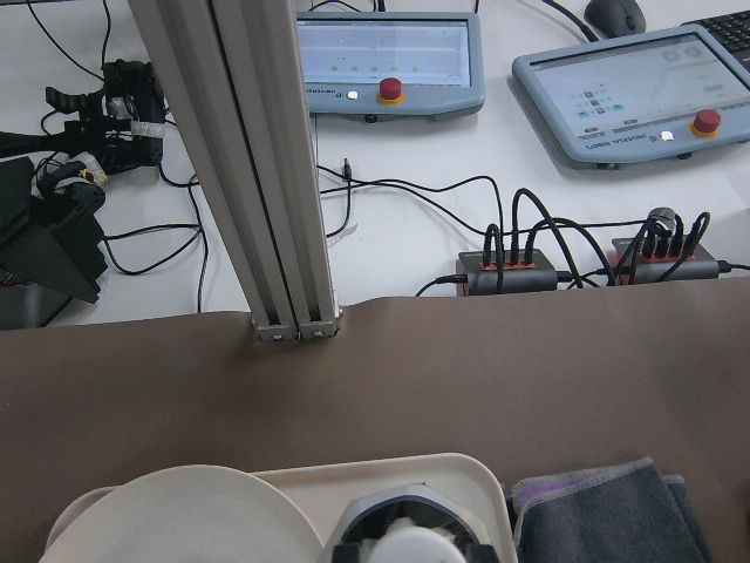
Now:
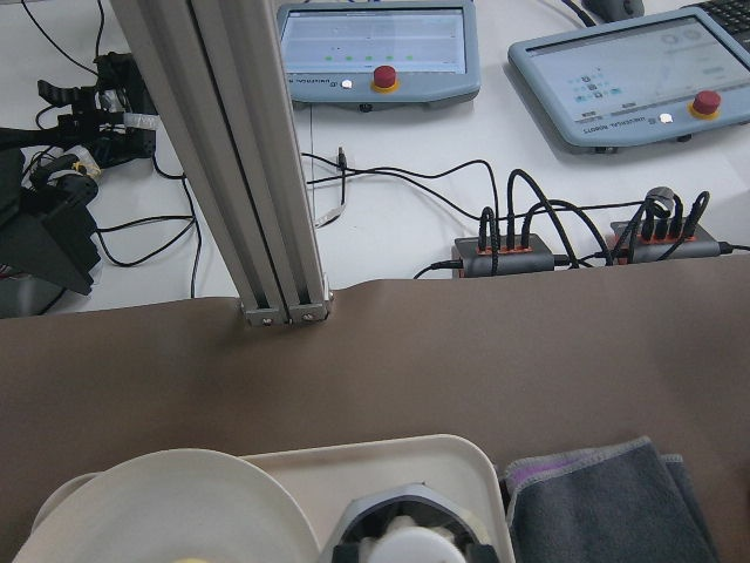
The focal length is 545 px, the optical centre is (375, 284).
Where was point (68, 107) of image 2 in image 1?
[75, 114]
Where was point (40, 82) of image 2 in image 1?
[48, 89]
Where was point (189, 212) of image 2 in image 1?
[195, 221]
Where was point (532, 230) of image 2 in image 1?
[536, 246]
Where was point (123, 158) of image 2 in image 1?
[129, 166]
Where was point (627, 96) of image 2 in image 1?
[629, 113]
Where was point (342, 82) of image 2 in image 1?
[348, 93]
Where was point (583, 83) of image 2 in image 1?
[585, 99]
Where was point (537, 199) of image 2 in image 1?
[541, 217]
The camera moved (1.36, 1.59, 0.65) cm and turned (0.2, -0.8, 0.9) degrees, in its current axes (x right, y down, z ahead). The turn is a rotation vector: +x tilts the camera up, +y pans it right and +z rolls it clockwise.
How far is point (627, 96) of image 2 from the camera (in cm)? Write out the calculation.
In image 1: (629, 113)
Lens distortion: small
With the camera's turn undone = (629, 113) rotated by (-0.2, 0.8, -0.9) degrees = (635, 110)
Parallax in y = 110 − 96 = 14 px
Pixels from centre = 110 − 284 = -174 px
Depth = (focal length × move down − pixels from centre × move ahead) ÷ parallax = (545 × 1.59 − (-174) × 0.65) ÷ 14 = (866.55 − (-113.1)) ÷ 14 = 979.65 ÷ 14 = 70.0 cm
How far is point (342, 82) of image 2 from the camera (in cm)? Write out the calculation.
In image 1: (348, 93)
Lens distortion: small
With the camera's turn undone = (348, 93) rotated by (-0.2, 0.8, -0.9) degrees = (353, 96)
Parallax in y = 96 − 82 = 14 px
Pixels from centre = 96 − 284 = -188 px
Depth = (focal length × move down − pixels from centre × move ahead) ÷ parallax = (545 × 1.59 − (-188) × 0.65) ÷ 14 = (866.55 − (-122.2)) ÷ 14 = 988.75 ÷ 14 = 70.6 cm
